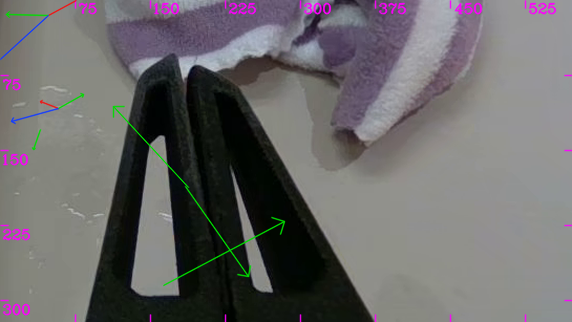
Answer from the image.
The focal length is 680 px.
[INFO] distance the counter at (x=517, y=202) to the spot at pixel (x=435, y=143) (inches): 1.6
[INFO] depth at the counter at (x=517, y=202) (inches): 11.9
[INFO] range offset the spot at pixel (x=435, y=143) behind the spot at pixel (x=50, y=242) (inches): 2.2
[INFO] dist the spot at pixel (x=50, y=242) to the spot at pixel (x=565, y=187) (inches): 8.4
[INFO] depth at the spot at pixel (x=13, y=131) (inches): 11.1
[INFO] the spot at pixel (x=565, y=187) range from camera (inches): 12.2
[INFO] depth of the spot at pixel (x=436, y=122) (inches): 12.7
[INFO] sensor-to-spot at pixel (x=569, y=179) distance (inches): 12.3
